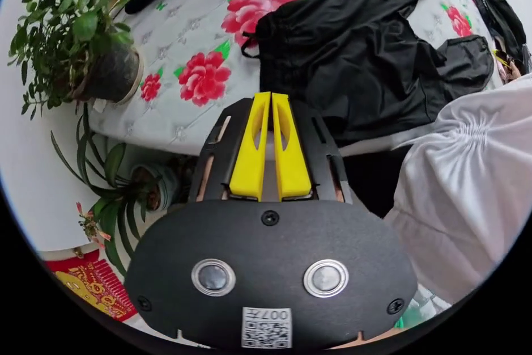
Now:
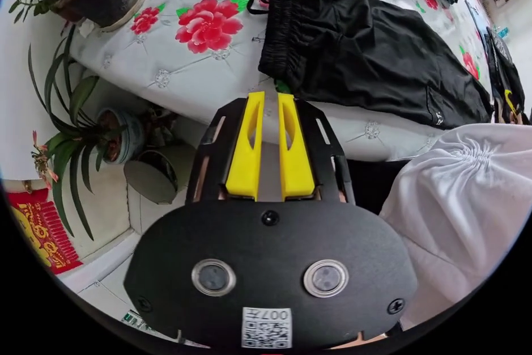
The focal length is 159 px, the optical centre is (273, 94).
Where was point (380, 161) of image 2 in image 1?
[385, 151]
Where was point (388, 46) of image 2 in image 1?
[364, 43]
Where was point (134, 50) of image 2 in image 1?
[150, 115]
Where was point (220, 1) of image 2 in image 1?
[207, 53]
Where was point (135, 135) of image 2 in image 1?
[170, 182]
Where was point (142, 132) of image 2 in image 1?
[175, 177]
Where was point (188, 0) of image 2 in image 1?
[180, 60]
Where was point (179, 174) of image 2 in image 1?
hidden
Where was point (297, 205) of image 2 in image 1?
on the gripper
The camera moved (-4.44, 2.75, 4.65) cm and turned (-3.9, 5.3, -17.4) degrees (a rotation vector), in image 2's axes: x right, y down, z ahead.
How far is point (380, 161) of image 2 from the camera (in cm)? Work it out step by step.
In image 1: (385, 151)
Lens distortion: too large to triangulate
Depth by eye ≈ 27.3 cm
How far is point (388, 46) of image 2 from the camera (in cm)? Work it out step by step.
In image 1: (364, 43)
Lens distortion: too large to triangulate
Depth by eye ≈ 28.3 cm
